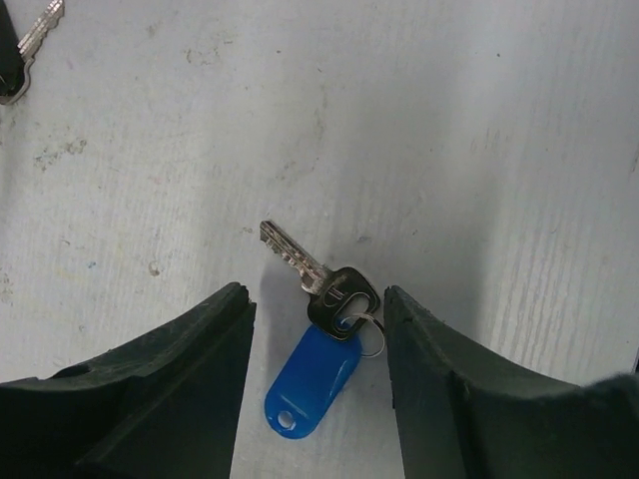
Operator: Depth of the surface at (329, 302) from the viewer? No need to be exact.
Robot: 15 cm
Operator: Depth of the surface at (143, 337) from the viewer? No need to be exact.
Robot: 10 cm
Operator: Depth of the surface at (49, 190) from the viewer? No need to be exact.
Robot: 19 cm
Operator: Depth of the surface at (138, 390) from the viewer? No need to be exact.
Robot: 7 cm
Operator: Depth of the surface at (255, 104) from the viewer? No need to be exact.
Robot: 16 cm
Operator: Depth of the surface at (6, 84) from the viewer? No need to be exact.
Robot: 19 cm
Operator: Work out how far the surface at (208, 311) is from the camera's viewpoint. No need to be exact.
Robot: 11 cm
Operator: dist the surface at (329, 302) to the surface at (143, 337)? No need to be exact.
Robot: 7 cm
